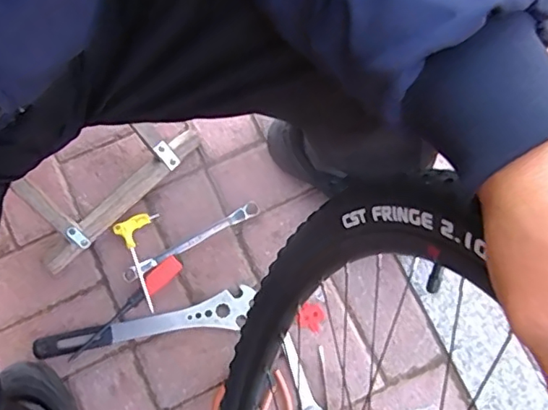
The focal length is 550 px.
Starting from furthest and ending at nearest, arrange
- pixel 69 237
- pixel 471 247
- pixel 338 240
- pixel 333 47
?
pixel 69 237 > pixel 338 240 > pixel 471 247 > pixel 333 47

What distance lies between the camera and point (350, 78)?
0.930ft

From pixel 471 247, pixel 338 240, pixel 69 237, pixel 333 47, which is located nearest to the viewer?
pixel 333 47

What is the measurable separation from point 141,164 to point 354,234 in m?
0.451

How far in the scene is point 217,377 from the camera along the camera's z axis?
765mm

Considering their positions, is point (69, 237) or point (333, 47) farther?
point (69, 237)

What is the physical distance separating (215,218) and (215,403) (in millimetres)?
263

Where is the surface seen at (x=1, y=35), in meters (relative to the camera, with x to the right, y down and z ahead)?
(-0.118, -0.074, 0.238)

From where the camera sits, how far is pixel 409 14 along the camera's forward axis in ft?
0.780

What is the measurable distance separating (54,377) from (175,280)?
20.7 cm

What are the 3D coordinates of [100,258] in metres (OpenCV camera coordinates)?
(-0.253, 0.079, 0.799)

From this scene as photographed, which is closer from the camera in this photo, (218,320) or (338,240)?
(338,240)

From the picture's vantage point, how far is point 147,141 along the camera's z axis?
78.5cm

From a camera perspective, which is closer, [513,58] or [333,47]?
[513,58]

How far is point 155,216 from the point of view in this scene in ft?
2.681

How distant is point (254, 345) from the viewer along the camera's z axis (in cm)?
65.7

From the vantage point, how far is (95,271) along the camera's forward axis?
79.9cm

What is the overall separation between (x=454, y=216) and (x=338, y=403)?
488 millimetres

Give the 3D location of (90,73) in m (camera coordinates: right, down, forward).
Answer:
(-0.154, -0.110, 0.458)

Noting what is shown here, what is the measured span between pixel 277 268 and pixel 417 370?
296mm

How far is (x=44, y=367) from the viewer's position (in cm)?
75.4

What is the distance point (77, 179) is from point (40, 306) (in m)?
0.193

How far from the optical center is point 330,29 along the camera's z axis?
0.279 meters
